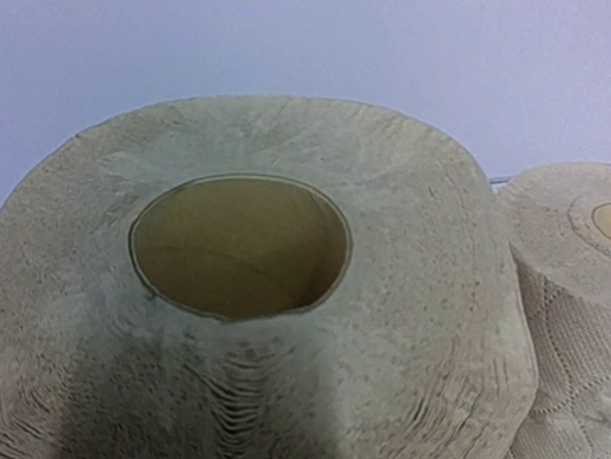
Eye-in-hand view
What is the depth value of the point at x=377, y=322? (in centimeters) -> 7.3 cm
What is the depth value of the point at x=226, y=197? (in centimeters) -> 9.5 cm
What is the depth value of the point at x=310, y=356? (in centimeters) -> 6.8 cm
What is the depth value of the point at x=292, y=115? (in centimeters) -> 10.8 cm
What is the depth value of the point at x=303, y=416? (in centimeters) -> 6.3 cm
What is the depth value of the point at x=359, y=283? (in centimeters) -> 7.7 cm
